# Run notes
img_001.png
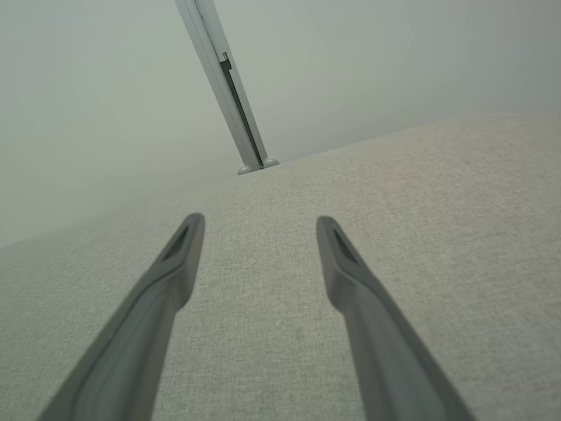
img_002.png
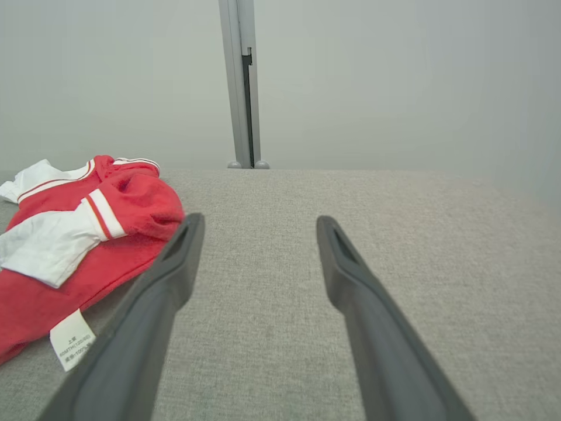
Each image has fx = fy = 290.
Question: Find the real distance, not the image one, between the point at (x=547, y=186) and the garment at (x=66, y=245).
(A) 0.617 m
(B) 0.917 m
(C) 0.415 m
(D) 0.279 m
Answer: B

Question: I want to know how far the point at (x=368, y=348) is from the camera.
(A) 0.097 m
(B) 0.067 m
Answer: B

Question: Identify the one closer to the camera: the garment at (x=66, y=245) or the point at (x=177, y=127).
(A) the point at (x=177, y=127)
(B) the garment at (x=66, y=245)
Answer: B

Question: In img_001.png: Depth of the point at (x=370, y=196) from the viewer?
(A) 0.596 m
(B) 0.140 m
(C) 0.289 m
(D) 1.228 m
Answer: C

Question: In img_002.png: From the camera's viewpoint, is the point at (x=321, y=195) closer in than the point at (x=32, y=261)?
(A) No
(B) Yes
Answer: A

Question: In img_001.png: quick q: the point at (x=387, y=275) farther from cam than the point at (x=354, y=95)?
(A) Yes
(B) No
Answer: B

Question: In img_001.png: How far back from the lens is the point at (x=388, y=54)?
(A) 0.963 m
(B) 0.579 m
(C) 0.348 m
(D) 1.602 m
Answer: B

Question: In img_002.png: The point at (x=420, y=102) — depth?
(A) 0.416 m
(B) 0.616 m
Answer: B

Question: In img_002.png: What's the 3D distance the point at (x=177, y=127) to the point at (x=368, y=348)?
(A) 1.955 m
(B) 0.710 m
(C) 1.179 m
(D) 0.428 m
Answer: B

